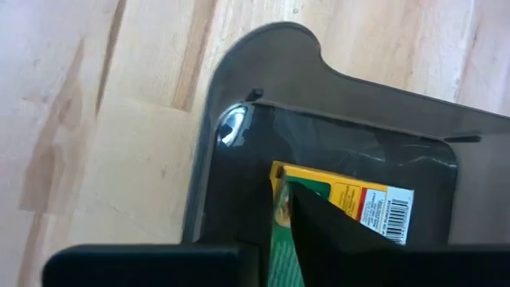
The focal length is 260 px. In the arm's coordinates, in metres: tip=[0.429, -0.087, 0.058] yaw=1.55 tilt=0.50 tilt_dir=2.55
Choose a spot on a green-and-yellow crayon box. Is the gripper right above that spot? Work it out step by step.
Green-and-yellow crayon box: pixel (350, 202)
Spot straight below the gripper: (252, 182)
Error right in the image ≈ 0.036 m
Error up in the image ≈ -0.007 m
Image right, in the arm's axes = (cos(yaw), sin(yaw)) = (cos(1.55), sin(1.55)) = (0.021, 1.000)
Image up, in the arm's axes = (-sin(yaw), cos(yaw)) = (-1.000, 0.021)
Move = error right · image right + error up · image up = 0.036 · (0.021, 1.000) + (-0.007) · (-1.000, 0.021) = (0.008, 0.036) m
Target = tip + move = (0.429, -0.087) + (0.008, 0.036) = (0.437, -0.051) m
Distance to move = √(0.008² + 0.036²) = 0.037 m
Lined up (within 0.02 m)? 0.037 ≥ 0.02, so no
